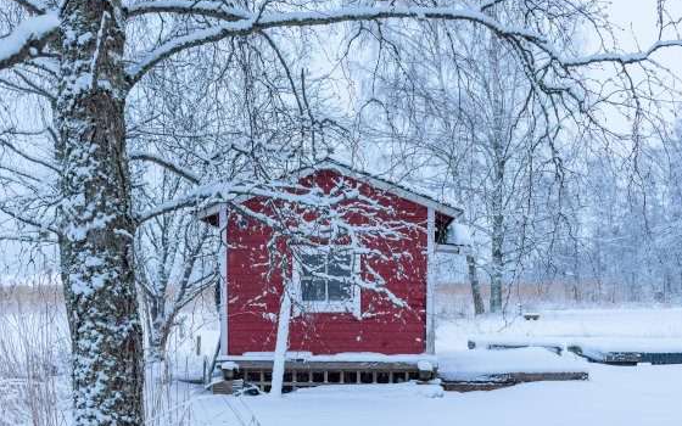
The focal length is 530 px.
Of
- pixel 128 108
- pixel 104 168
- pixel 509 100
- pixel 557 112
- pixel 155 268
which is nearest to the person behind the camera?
pixel 104 168

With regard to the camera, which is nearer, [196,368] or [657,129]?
[657,129]

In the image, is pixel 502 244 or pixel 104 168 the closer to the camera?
pixel 104 168

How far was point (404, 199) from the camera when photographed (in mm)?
9043

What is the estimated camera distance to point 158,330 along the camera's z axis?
411 inches

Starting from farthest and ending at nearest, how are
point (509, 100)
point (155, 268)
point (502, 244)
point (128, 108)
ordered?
1. point (502, 244)
2. point (509, 100)
3. point (155, 268)
4. point (128, 108)

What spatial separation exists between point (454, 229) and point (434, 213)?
553 millimetres

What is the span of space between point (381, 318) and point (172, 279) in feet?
14.9

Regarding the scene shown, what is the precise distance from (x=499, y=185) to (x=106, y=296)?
230cm

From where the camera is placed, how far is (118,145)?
283 cm

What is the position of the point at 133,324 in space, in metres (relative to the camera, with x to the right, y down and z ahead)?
(-1.08, 0.58, 2.79)

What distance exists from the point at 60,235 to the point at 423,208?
270 inches

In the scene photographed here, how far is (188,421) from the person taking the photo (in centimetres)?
560

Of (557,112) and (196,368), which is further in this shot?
(196,368)

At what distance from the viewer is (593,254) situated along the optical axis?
3.12 meters

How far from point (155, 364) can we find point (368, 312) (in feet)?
15.0

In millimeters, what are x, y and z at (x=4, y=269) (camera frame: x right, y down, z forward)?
(-2942, 496, 4709)

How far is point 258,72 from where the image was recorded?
13.7 feet

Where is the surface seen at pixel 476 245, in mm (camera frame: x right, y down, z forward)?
(4588, 1091, 17858)

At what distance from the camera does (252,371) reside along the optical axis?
9.30 m

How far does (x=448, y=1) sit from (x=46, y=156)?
20.8 ft

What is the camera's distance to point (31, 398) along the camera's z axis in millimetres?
4815

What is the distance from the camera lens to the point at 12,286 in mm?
4414
